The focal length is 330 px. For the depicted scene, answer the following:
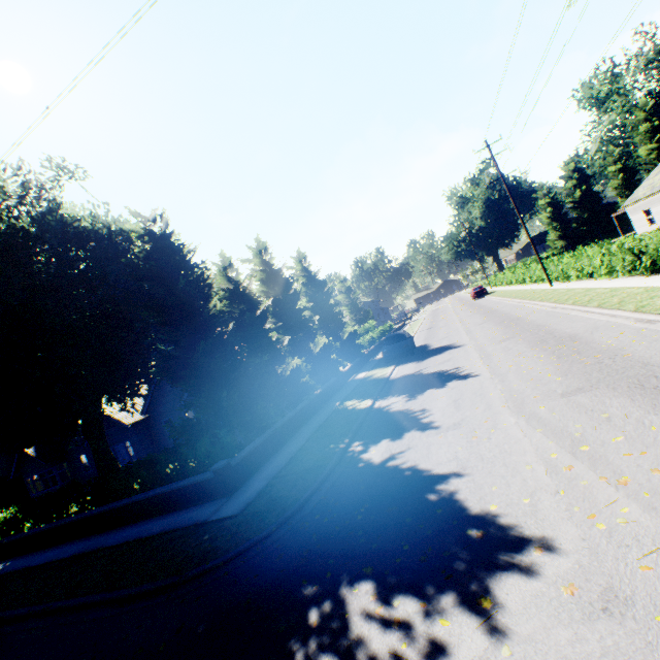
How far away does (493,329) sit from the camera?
18000 mm

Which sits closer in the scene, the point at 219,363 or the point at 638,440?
the point at 638,440

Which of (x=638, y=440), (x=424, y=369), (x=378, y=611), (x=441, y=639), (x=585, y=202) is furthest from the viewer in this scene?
(x=585, y=202)

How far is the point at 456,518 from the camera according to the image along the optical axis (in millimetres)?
4695

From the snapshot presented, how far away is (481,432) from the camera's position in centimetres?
693

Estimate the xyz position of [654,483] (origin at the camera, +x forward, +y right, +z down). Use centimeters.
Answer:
(385, 378, 179)

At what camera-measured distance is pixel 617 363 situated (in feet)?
24.3

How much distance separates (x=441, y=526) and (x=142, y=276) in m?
12.5

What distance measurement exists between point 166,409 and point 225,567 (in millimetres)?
19945

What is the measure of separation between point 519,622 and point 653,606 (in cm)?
105

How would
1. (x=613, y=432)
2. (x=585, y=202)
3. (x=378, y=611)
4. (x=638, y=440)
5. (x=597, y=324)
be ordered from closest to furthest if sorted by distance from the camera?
(x=378, y=611) < (x=638, y=440) < (x=613, y=432) < (x=597, y=324) < (x=585, y=202)

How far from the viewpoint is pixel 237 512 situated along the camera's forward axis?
8.07m

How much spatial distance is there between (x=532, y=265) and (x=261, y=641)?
1314 inches

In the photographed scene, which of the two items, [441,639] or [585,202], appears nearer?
[441,639]

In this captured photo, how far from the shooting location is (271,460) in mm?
11188

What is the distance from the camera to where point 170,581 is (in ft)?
20.3

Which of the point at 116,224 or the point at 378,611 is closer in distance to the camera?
the point at 378,611

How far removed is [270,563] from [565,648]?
4289mm

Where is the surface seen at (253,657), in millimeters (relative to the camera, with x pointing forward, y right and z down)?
(3857, -898, 3827)

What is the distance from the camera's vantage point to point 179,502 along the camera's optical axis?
1039 centimetres

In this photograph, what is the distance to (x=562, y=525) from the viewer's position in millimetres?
3820

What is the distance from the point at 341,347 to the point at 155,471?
16.9 metres

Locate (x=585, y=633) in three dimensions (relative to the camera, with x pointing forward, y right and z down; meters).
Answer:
(2.71, 2.10, 2.49)
